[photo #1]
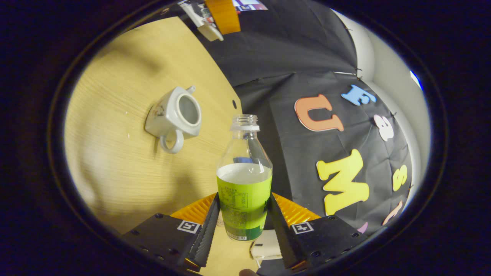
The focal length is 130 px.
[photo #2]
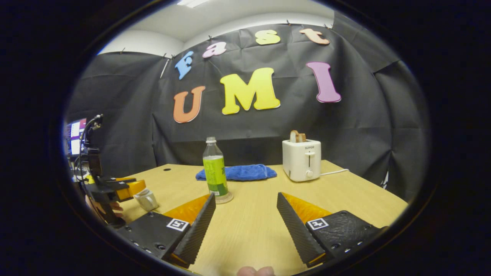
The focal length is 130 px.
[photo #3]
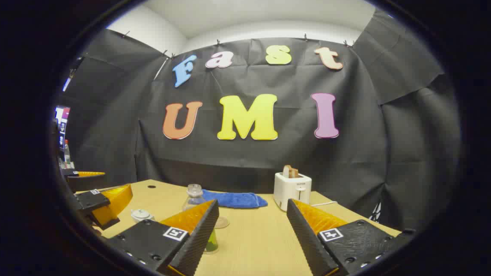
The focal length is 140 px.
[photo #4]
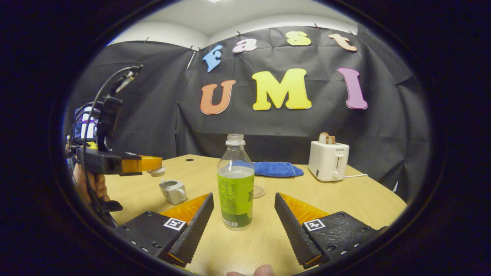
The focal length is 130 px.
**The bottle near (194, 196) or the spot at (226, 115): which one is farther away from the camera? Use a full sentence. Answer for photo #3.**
Depth comparison of the bottle near (194, 196) and the spot at (226, 115): the farther is the spot at (226, 115).

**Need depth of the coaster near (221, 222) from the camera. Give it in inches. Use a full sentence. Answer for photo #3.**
The camera sees the coaster near (221, 222) at a depth of 15.6 inches.

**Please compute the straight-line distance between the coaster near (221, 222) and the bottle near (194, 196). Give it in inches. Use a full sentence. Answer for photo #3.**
The distance of the coaster near (221, 222) from the bottle near (194, 196) is about 10.7 inches.

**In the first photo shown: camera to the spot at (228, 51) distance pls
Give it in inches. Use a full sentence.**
The z-distance from the camera to the spot at (228, 51) is 25.5 inches.

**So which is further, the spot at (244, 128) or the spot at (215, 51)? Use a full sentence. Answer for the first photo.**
Looking at the spot at (244, 128) and the spot at (215, 51), the one further back is the spot at (215, 51).

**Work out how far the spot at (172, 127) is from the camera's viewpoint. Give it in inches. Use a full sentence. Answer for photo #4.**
The spot at (172, 127) has a depth from the camera of 39.4 inches.

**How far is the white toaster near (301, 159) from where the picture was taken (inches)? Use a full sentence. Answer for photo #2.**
By my estimate, the white toaster near (301, 159) is 15.3 inches from the camera.

